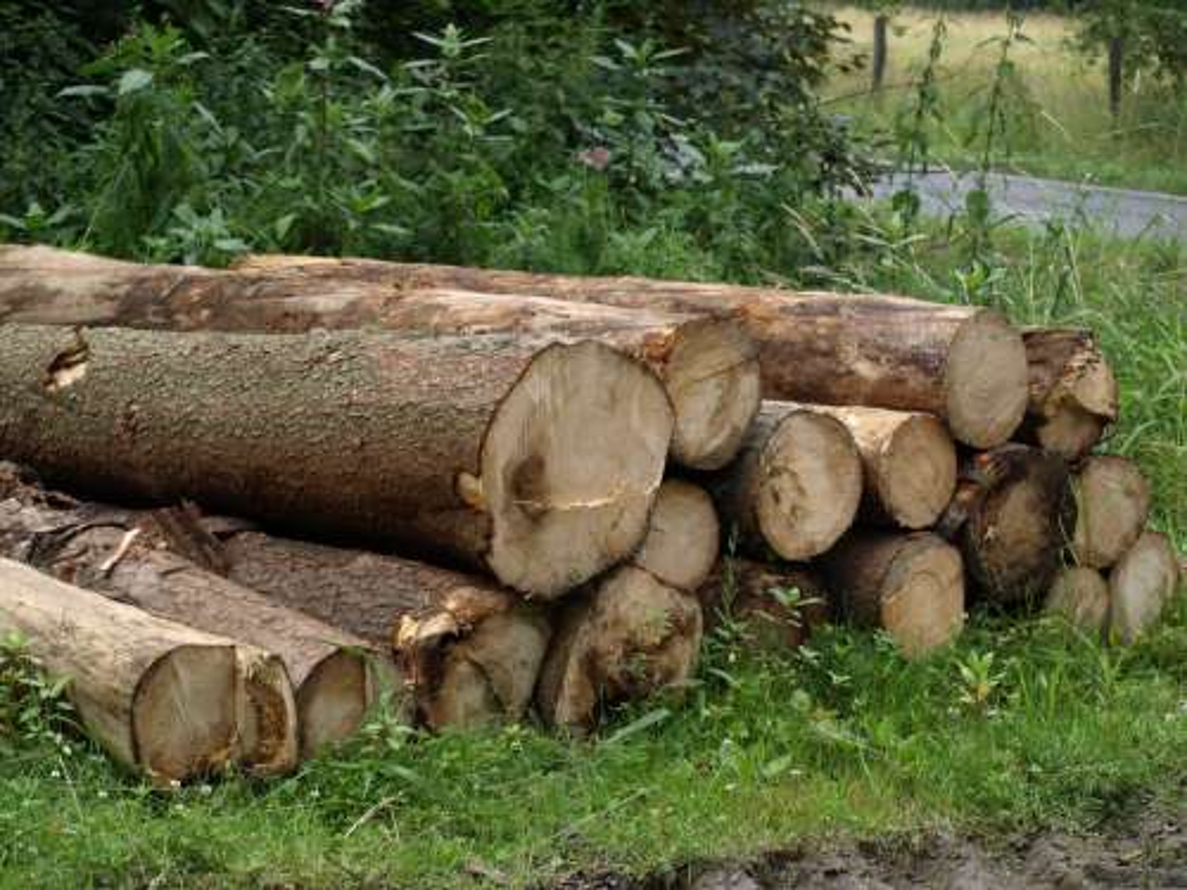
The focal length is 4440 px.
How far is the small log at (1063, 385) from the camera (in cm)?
1331.6
